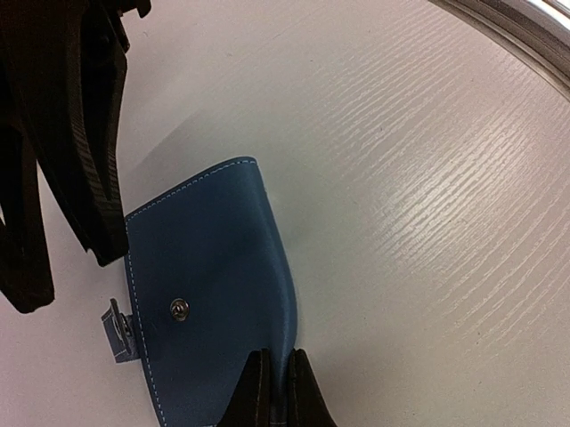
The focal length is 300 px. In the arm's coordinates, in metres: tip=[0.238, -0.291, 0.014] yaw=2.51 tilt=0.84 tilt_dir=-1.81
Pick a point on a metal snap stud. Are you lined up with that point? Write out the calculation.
Metal snap stud: pixel (179, 307)
Spot straight below the gripper: (275, 364)
Offset right in the picture ≈ -0.041 m
Offset up in the picture ≈ 0.019 m
Picture right, in the arm's axes = (cos(yaw), sin(yaw)) = (cos(2.51), sin(2.51)) = (-0.807, 0.590)
Picture up, in the arm's axes = (-sin(yaw), cos(yaw)) = (-0.590, -0.807)
Move = offset right × picture right + offset up × picture up = -0.041 × (-0.807, 0.590) + 0.019 × (-0.590, -0.807) = (0.022, -0.040) m
New position = tip + move = (0.238, -0.291) + (0.022, -0.040) = (0.260, -0.331) m
Length of the move = √(0.022² + (-0.040)²) = 0.046 m
Lined up (within 0.02 m)? 0.046 ≥ 0.02, so no
